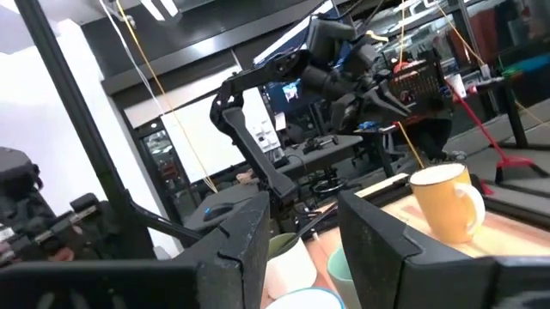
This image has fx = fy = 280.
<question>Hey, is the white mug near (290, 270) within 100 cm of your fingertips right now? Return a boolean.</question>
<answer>True</answer>
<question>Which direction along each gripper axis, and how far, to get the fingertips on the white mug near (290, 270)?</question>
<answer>Right 0.7 cm, down 30.9 cm, forward 28.9 cm</answer>
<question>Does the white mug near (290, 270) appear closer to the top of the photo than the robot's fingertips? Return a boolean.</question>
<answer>False</answer>
